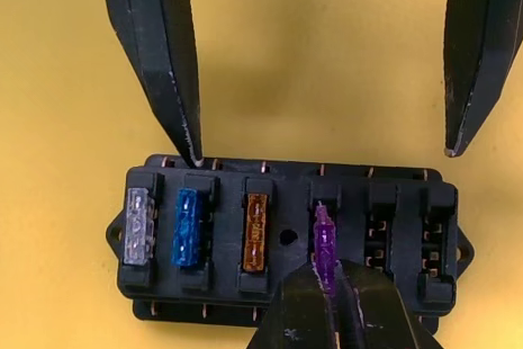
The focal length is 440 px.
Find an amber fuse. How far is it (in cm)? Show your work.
Pixel: (255, 231)
Opposite edges: (252, 273), (257, 194)
Apparent size = sqrt((257 - 252)^2 + (273 - 194)^2) = 79 px
Real size: about 2.2 cm
Depth = focal length * real size / apparent size = 440 * 2.2 / 79 = 12.3 cm
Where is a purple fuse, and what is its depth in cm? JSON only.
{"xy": [322, 257], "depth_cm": 10.0}
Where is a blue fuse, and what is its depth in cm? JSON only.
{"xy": [188, 226], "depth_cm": 12.3}
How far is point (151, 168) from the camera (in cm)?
12.8
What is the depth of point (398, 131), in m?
0.15
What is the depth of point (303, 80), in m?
0.15
